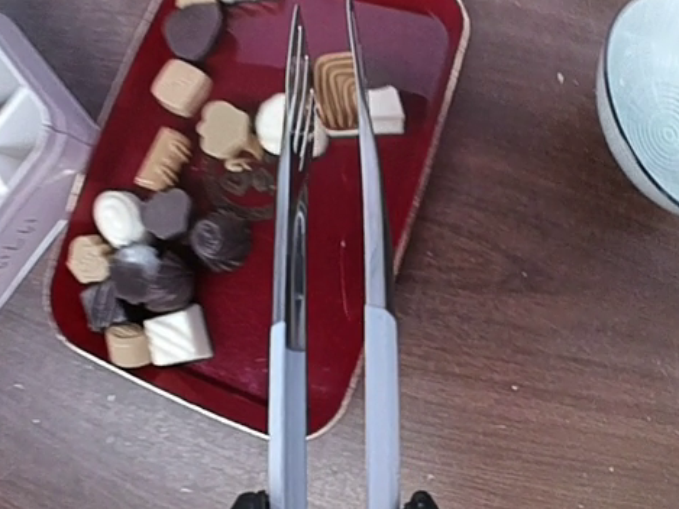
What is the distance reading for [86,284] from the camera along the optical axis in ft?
0.78

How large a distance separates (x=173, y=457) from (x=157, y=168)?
5.92 inches

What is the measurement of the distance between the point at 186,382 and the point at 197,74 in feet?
0.51

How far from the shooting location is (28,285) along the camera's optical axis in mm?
251

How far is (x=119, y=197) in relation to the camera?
23.4 centimetres

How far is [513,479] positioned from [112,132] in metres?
0.28

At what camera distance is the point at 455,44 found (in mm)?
223

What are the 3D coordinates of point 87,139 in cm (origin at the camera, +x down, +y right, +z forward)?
(-6.0, -13.2, 22.9)

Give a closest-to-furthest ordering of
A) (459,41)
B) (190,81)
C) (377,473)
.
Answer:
(377,473), (459,41), (190,81)

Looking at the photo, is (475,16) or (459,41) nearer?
(459,41)

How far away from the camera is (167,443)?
0.24m

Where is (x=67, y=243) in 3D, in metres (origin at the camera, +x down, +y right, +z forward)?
(-0.006, -0.142, 0.230)

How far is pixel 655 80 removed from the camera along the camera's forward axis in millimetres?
209

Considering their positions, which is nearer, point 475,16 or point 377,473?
point 377,473

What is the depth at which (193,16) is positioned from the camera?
231 mm

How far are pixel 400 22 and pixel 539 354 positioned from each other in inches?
7.29

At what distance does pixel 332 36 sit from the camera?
24.4 centimetres

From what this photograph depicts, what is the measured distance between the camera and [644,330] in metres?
0.22

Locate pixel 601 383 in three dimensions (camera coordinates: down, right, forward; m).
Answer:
(0.066, 0.133, 0.219)

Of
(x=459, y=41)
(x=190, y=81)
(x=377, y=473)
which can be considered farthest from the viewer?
(x=190, y=81)

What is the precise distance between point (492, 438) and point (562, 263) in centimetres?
9.2

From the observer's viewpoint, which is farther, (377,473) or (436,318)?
(436,318)

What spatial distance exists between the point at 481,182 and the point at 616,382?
0.12 metres
